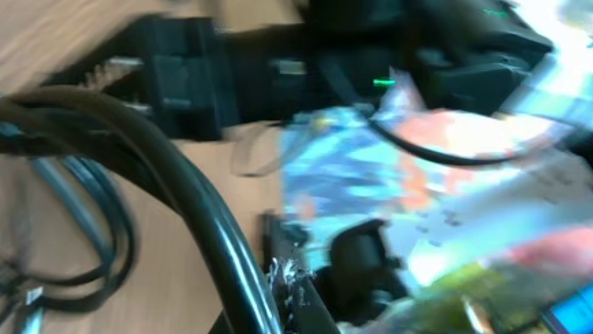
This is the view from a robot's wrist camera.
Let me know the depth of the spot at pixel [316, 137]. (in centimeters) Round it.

109 centimeters.

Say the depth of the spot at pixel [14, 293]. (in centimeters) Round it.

30 centimeters.

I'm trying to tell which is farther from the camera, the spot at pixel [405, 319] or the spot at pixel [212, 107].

The spot at pixel [405, 319].

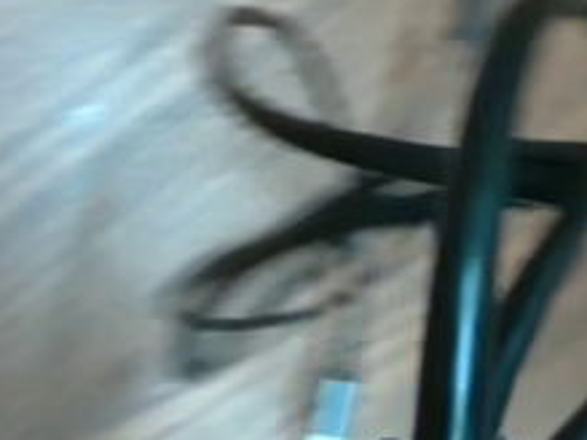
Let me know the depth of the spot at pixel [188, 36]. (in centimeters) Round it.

35 centimeters.

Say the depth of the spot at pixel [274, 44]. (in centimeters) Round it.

36 centimeters.

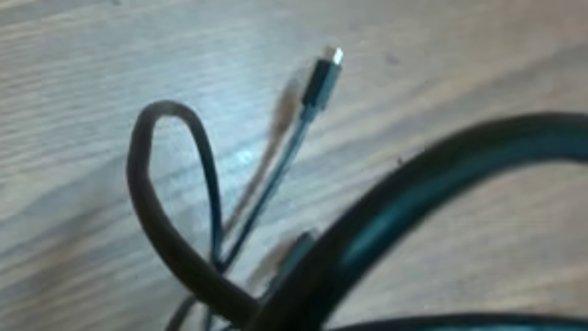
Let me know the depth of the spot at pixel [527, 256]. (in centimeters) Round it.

38 centimeters.

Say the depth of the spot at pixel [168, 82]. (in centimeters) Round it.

34 centimeters.

